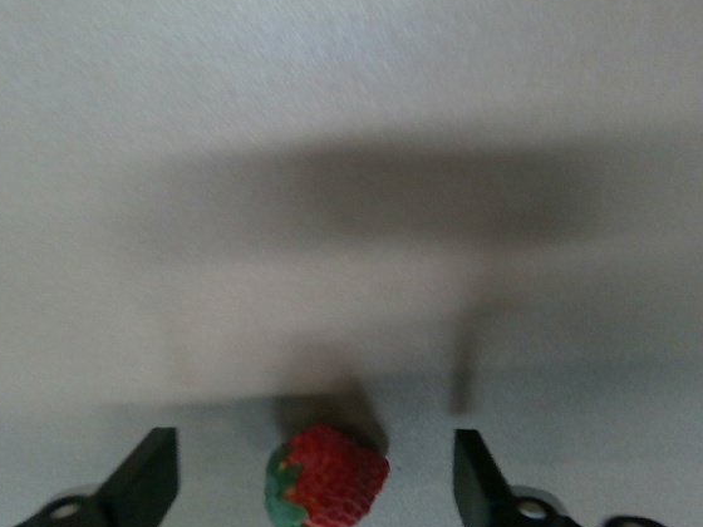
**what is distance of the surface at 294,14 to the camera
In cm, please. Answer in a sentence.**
I'd say 11.4 centimetres.

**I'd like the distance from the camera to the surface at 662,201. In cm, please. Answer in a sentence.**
The surface at 662,201 sits about 12.3 centimetres away.

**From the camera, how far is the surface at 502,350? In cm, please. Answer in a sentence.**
It's 13.9 centimetres away.

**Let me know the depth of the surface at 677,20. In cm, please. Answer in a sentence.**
It's about 10.9 centimetres away.

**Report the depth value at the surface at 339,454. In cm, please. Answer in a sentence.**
It's roughly 14.1 centimetres from the lens.

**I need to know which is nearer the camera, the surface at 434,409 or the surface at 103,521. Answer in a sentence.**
The surface at 103,521 is nearer.

